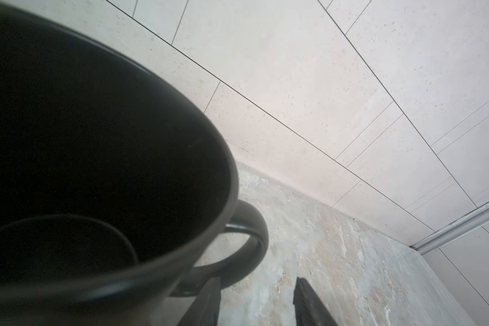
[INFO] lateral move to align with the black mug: 9.8 centimetres to the left
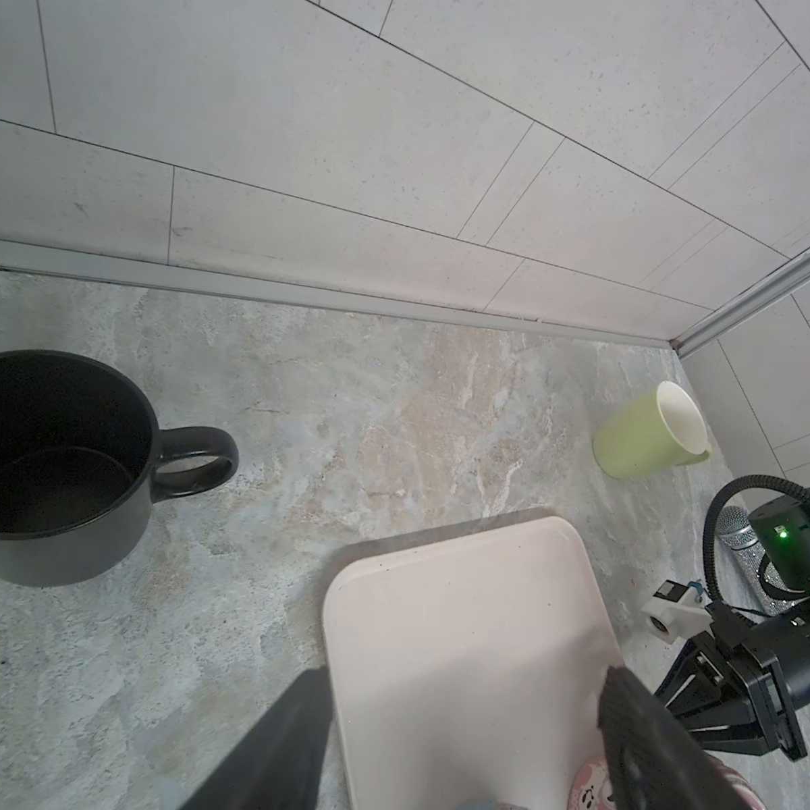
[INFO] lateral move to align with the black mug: 23.8 centimetres to the left
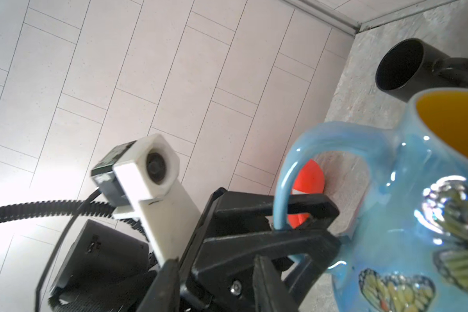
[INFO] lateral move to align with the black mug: 28.1 centimetres to the right
